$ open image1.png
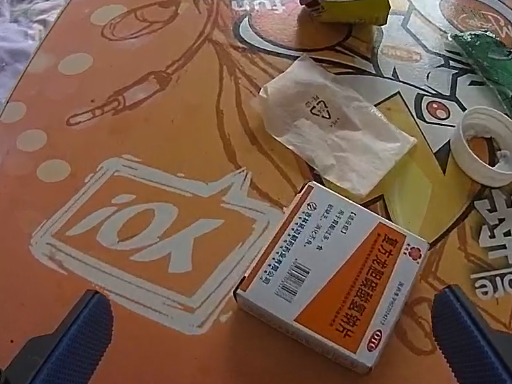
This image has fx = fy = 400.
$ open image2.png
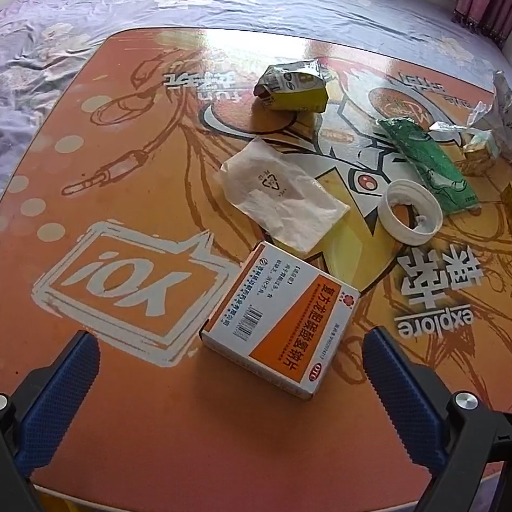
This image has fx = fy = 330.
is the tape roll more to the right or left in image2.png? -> right
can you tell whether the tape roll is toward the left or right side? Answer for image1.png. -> right
